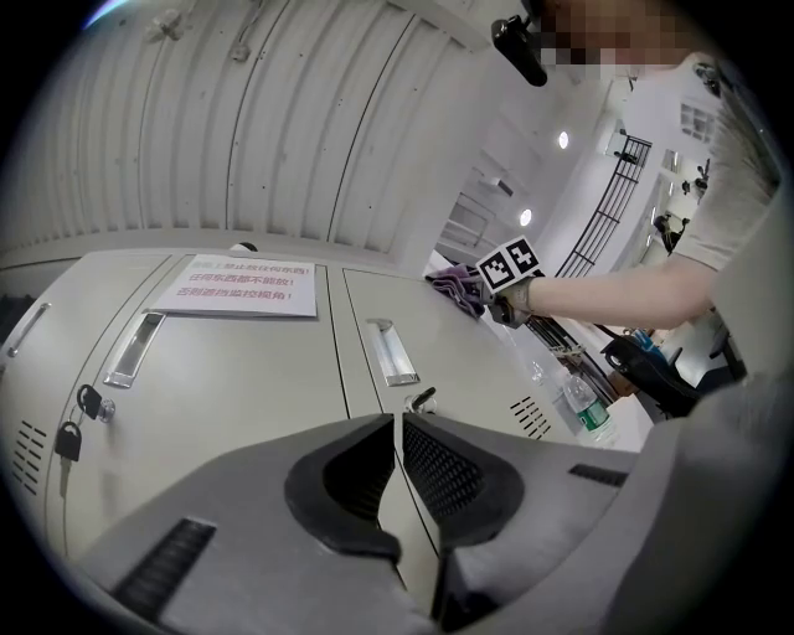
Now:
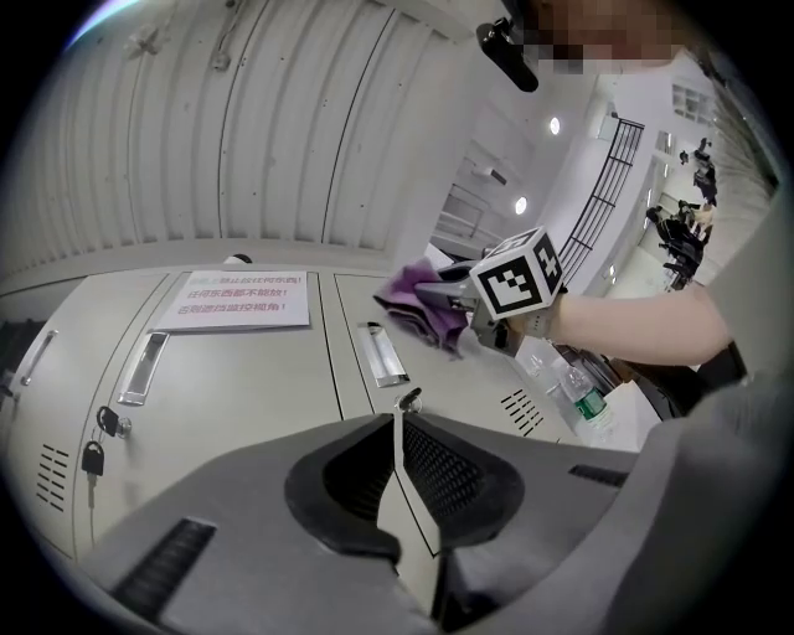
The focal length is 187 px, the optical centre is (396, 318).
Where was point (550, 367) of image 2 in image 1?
[553, 377]
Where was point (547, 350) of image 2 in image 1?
[550, 359]
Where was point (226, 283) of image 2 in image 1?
[230, 268]
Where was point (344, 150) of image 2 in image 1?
[356, 151]
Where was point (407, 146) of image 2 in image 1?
[418, 151]
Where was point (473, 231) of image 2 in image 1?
[477, 240]
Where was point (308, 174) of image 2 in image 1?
[318, 171]
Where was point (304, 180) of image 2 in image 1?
[314, 177]
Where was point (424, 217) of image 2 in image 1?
[431, 223]
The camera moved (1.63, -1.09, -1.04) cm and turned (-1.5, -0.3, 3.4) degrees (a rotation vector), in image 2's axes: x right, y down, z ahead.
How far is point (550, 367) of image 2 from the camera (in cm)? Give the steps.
In image 1: (553, 377)
Lens distortion: too large to triangulate
Depth by eye ≈ 40.6 cm
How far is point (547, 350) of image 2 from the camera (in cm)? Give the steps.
In image 1: (550, 359)
Lens distortion: too large to triangulate
Depth by eye ≈ 46.0 cm
